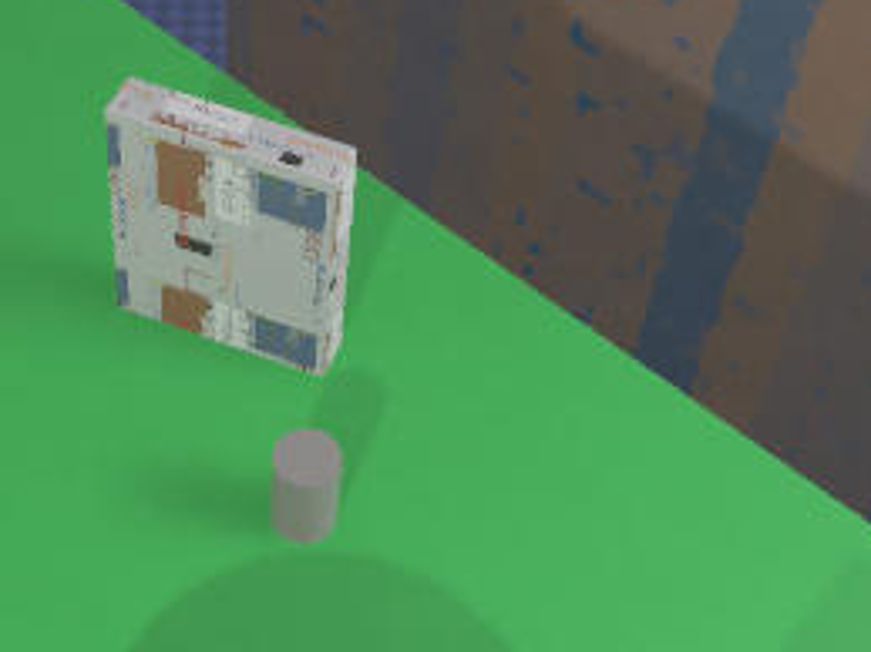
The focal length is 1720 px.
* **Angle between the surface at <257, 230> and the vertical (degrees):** 0°
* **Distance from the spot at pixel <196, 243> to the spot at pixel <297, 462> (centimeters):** 7.4 centimeters
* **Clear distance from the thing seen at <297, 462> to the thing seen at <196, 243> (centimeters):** 3.9 centimeters
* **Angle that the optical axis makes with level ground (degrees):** 51°
